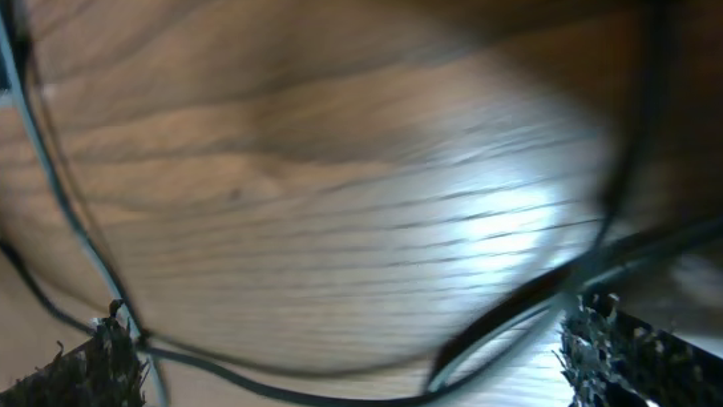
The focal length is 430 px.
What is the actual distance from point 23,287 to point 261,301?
0.671 ft

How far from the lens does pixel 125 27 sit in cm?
11.9

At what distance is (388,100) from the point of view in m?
0.09

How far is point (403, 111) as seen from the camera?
0.09 m

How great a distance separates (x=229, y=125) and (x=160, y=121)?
0.03m

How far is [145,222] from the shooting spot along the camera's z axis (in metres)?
0.16

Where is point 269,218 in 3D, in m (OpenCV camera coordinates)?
(-0.028, 0.005, 0.128)

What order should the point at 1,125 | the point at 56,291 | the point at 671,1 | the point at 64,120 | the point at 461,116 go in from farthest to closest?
the point at 56,291, the point at 1,125, the point at 64,120, the point at 461,116, the point at 671,1

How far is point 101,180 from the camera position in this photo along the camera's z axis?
6.32 inches

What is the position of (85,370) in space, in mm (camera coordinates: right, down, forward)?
(-50, 31, 76)

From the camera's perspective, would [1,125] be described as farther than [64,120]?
Yes

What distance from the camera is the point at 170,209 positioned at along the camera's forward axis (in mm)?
149

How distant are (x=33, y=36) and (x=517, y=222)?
165 mm

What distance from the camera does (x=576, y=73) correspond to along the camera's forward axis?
0.252 ft

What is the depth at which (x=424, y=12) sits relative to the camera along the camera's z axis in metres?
0.08

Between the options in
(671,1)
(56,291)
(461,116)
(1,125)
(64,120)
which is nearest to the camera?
(671,1)

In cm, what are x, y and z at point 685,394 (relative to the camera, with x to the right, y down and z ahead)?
(4.8, 2.8, 6.7)

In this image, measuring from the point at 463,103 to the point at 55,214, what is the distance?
7.66 inches

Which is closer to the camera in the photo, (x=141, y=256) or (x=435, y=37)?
(x=435, y=37)

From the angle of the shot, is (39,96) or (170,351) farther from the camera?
(170,351)

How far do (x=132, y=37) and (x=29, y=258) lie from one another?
0.18m

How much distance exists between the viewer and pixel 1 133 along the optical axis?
0.18 metres

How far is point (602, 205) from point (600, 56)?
0.092 ft
